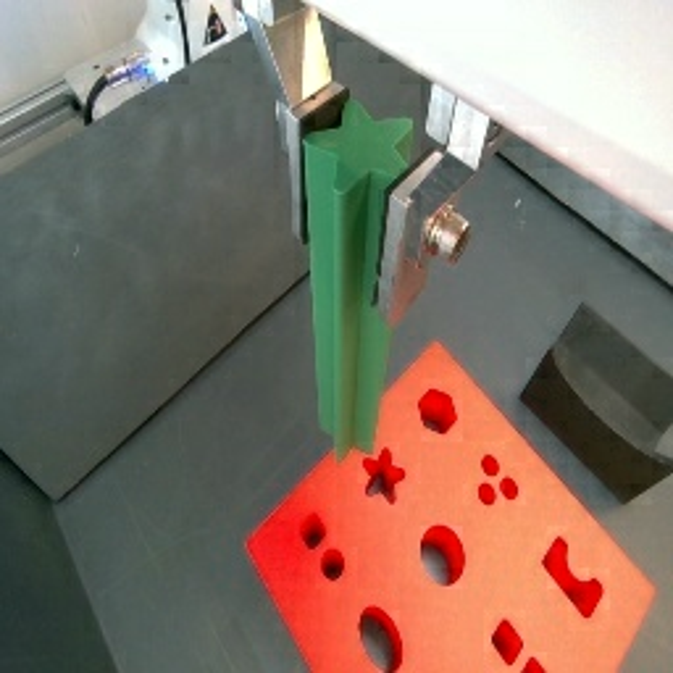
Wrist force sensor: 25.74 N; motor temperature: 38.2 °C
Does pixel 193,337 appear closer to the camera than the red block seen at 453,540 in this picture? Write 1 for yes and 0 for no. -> 0
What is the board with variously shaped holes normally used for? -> It is used for fitting matching shaped pegs into its holes.
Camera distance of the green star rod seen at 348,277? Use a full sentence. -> The camera is separated from the green star rod seen at 348,277 by 14.6 cm.
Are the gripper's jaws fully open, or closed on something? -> Closed on an object
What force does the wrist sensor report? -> 25.74 N
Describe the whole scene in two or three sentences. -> A gripper with metal jaws holds a green star-shaped rod upright above a grey surface. Below it is a red-orange board with holes of various shapes, and a dark block with a curved face sits to the right. Dark grey panels and some white machinery are visible in the background.
